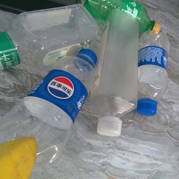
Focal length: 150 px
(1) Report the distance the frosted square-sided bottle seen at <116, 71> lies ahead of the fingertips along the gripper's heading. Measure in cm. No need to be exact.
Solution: 12 cm ahead.
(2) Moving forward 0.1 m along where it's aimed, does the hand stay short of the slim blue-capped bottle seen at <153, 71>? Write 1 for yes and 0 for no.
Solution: 1
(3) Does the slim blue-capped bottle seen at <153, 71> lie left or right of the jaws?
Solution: Confirmed: right.
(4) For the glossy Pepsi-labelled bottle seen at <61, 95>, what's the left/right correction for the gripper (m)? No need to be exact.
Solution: 0.05 m left.
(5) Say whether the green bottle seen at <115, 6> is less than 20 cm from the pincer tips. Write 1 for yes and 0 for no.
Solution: 0
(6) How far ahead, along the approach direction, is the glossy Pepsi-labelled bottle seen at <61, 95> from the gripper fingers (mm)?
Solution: About 59 mm along the axis.
